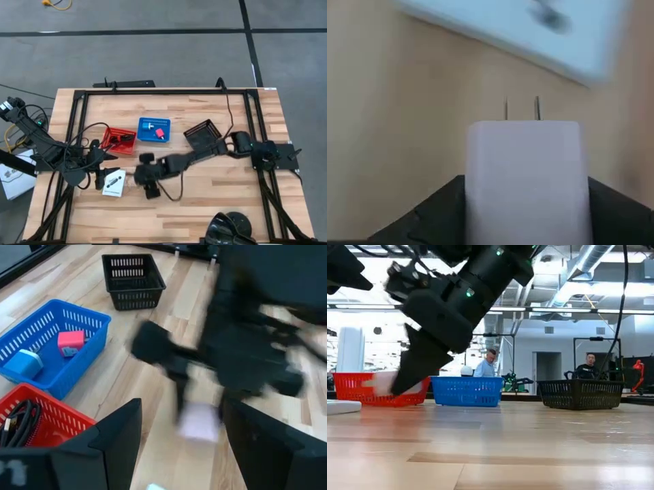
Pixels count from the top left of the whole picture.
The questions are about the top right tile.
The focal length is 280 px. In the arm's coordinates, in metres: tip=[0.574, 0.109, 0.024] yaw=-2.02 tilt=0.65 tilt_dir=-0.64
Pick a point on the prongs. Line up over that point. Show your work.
Prongs: at (538, 109)
Going straight down, the gripper lands at: (523, 185)
Error right in the picture ≈ 0.017 m
Error up in the picture ≈ 0.046 m
Picture right, in the arm's axes = (cos(yaw), sin(yaw)) = (cos(-2.02), sin(-2.02)) = (-0.434, -0.901)
Picture up, in the arm's axes = (-sin(yaw), cos(yaw)) = (0.901, -0.434)
Move = error right × picture right + error up × picture up = 0.017 × (-0.434, -0.901) + 0.046 × (0.901, -0.434) = (0.034, -0.035) m
Goal = tip + move = (0.574, 0.109) + (0.034, -0.035) = (0.608, 0.074) m
Length of the move = √(0.034² + (-0.035)²) = 0.049 m
Lined up already (within 0.02 m)? 0.049 ≥ 0.02, so no
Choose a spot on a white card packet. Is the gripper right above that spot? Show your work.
White card packet: at (513, 22)
Going straight down, the gripper lands at: (523, 185)
Error right in the picture ≈ 0.000 m
Error up in the picture ≈ 0.089 m
Picture right, in the arm's axes = (cos(yaw), sin(yaw)) = (cos(-2.02), sin(-2.02)) = (-0.434, -0.901)
Picture up, in the arm's axes = (-sin(yaw), cos(yaw)) = (0.901, -0.434)
Move = error right × picture right + error up × picture up = 0.000 × (-0.434, -0.901) + 0.089 × (0.901, -0.434) = (0.080, -0.039) m
Goal = tip + move = (0.574, 0.109) + (0.080, -0.039) = (0.654, 0.070) m
Length of the move = √(0.080² + (-0.039)²) = 0.089 m
Lined up (within 0.02 m)? 0.089 ≥ 0.02, so no
